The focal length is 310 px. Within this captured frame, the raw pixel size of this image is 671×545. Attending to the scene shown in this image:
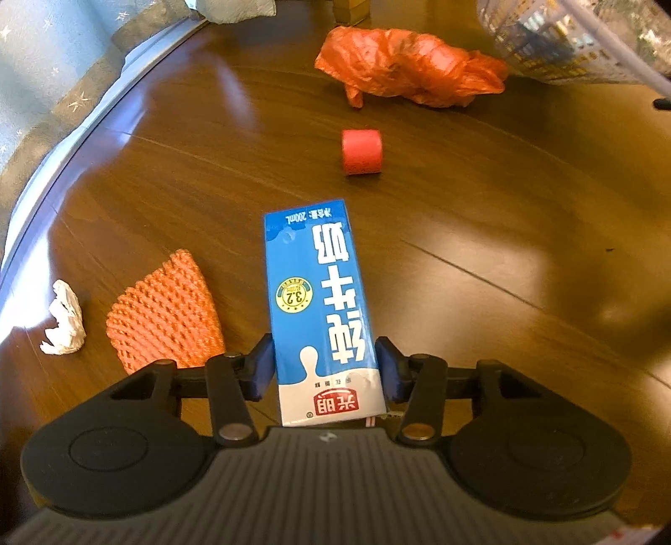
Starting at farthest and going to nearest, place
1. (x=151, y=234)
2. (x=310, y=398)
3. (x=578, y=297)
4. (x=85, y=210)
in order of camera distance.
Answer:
1. (x=85, y=210)
2. (x=151, y=234)
3. (x=578, y=297)
4. (x=310, y=398)

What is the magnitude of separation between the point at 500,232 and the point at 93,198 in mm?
411

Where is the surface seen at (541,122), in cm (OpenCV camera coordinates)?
(20.3, -13.8, 22.5)

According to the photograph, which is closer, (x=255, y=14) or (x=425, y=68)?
(x=425, y=68)

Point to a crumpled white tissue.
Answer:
(63,319)

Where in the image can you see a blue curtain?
(50, 63)

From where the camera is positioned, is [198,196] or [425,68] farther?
[198,196]

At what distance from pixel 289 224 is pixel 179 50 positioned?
47.4 cm

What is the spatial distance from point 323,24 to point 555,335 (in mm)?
446

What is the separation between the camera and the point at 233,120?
0.916ft

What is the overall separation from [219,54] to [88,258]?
32.4 centimetres

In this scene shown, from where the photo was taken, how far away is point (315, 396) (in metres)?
0.125

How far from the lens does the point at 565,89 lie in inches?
9.41

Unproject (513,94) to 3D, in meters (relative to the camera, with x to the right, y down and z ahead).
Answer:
(0.187, -0.174, 0.242)

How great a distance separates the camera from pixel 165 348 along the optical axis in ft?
0.590

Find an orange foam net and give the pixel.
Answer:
[167,314]

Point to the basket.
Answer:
(588, 45)

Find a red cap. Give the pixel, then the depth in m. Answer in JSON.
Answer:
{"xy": [361, 151], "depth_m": 0.202}

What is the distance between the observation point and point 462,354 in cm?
17.2

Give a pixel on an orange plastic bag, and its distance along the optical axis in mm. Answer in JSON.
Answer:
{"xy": [403, 66], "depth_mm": 206}

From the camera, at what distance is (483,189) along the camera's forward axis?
209 mm

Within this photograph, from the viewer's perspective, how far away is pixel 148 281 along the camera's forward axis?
202 mm

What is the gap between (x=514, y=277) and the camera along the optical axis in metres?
0.183
